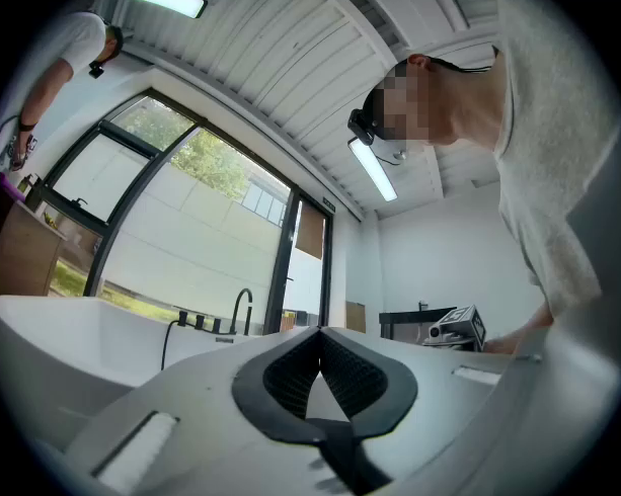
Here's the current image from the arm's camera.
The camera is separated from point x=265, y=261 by 1.63 m.
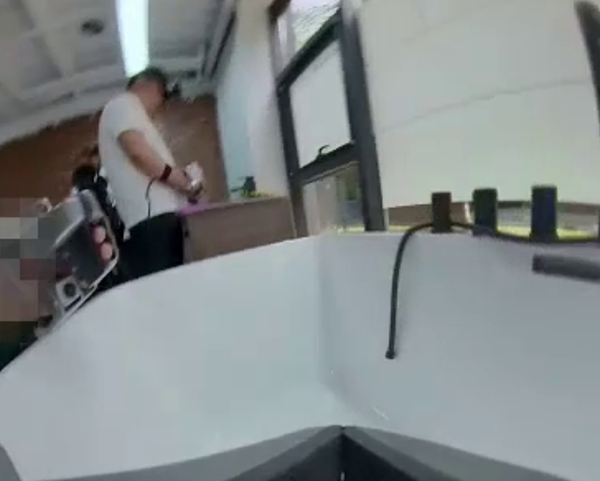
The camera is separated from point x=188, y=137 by 2.97 m.
